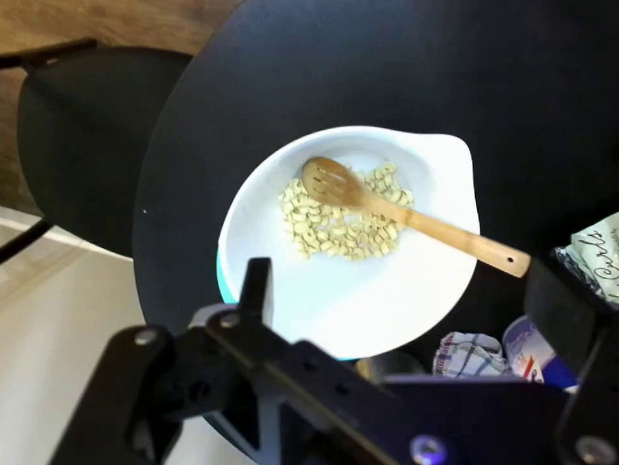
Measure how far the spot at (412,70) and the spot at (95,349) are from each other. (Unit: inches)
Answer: 40.9 in
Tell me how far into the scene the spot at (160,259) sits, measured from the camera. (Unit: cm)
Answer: 74.0 cm
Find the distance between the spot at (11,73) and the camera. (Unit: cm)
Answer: 142.7 cm
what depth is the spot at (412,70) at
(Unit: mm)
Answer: 604 mm
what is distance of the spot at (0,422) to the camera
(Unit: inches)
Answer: 38.3 in
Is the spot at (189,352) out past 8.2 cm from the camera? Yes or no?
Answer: Yes
